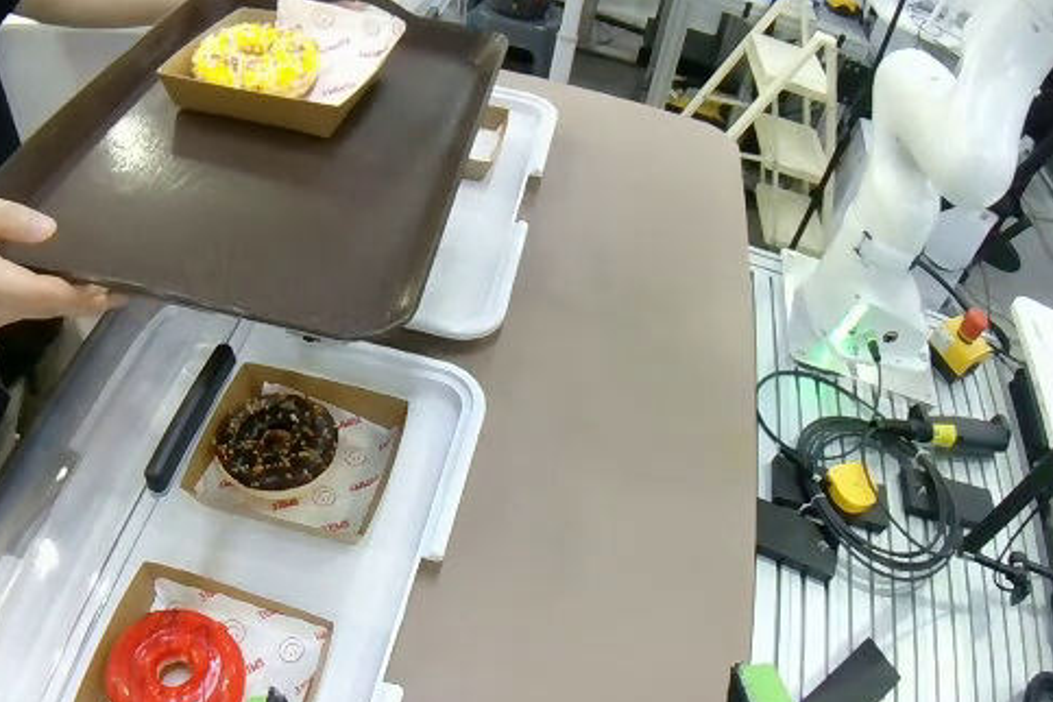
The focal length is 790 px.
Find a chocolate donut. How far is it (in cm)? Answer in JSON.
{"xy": [275, 445], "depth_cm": 59.1}
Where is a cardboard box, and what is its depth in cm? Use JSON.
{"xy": [90, 700], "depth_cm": 46.8}
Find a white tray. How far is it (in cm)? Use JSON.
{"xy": [465, 304], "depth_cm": 72.3}
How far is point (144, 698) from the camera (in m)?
0.46
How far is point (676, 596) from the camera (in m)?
0.58
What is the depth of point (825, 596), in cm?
76.4
